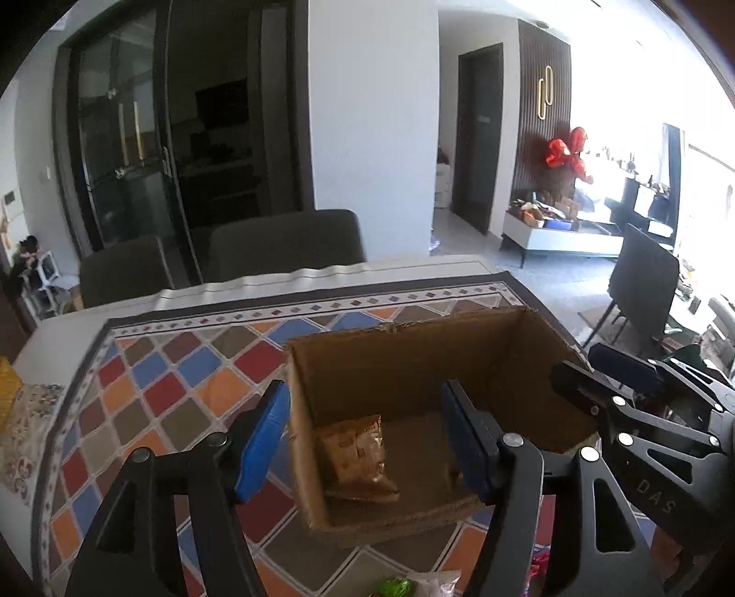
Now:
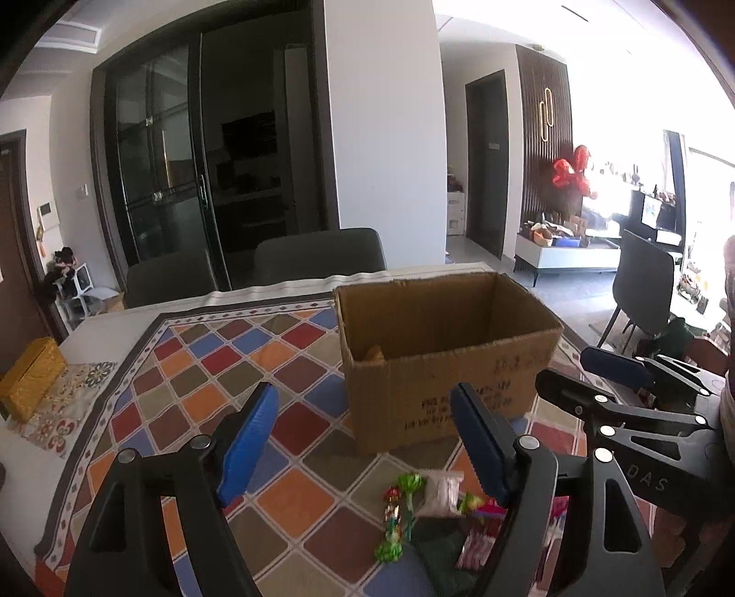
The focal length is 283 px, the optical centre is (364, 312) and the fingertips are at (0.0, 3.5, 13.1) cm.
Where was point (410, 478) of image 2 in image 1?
[396, 587]
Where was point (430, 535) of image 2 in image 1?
out of view
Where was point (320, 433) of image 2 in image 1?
[284, 515]
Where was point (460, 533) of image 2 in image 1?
out of view
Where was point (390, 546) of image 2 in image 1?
out of view
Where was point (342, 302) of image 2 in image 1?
[298, 357]
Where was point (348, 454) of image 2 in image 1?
[319, 545]
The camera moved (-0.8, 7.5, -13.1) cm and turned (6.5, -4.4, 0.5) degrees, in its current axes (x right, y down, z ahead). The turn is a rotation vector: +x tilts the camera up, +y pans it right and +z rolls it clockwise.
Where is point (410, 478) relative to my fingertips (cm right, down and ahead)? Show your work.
Same point in image 1: (396, 587)
Lens distortion: too large to triangulate
Depth ≈ 25.2 cm
Right of the camera ≈ 4.8 cm
Down from the camera ≈ 17.1 cm
From the fingertips = (right, down, depth) − fingertips = (4.8, 17.1, 25.2) − (0.0, 3.5, 13.1) = (4.8, 13.6, 12.1) cm
Is that point where the fingertips would close? no
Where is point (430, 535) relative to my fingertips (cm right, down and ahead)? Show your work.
Same point in image 1: out of view, so can't triangulate
Depth ≈ 20.6 cm
Right of the camera ≈ 6.5 cm
Down from the camera ≈ 21.7 cm
From the fingertips = (right, down, depth) − fingertips = (6.5, 21.7, 20.6) − (0.0, 3.5, 13.1) = (6.5, 18.2, 7.5) cm
Is that point where the fingertips would close? no
